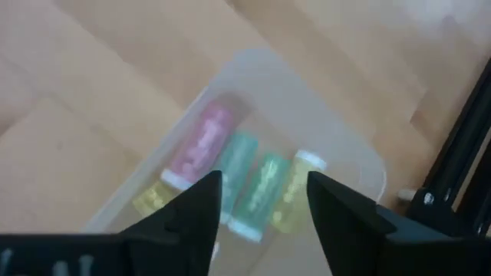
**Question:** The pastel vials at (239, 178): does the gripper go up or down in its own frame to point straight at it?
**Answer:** down

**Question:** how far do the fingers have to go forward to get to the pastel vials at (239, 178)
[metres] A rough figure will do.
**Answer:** 0.07 metres

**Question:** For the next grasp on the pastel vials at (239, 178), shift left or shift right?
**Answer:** left

